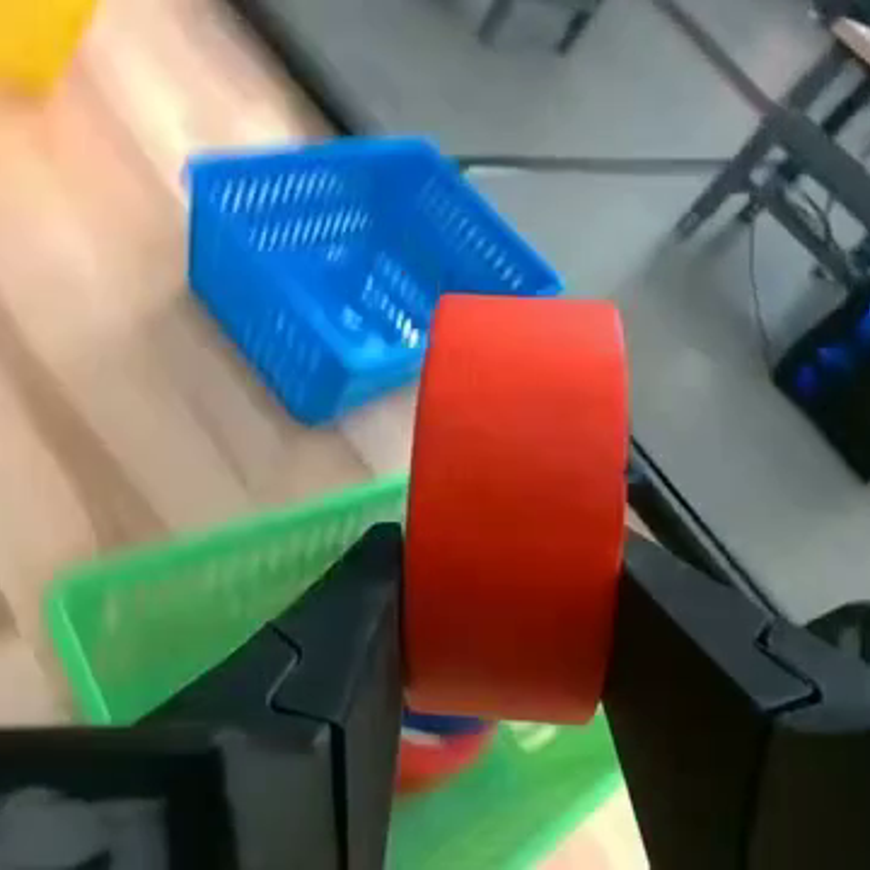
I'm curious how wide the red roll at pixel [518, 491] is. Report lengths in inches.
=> 0.9
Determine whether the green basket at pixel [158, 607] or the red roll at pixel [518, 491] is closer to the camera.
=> red roll
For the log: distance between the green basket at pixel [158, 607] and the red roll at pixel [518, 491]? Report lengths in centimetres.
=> 15.5
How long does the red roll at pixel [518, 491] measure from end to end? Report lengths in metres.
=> 0.053
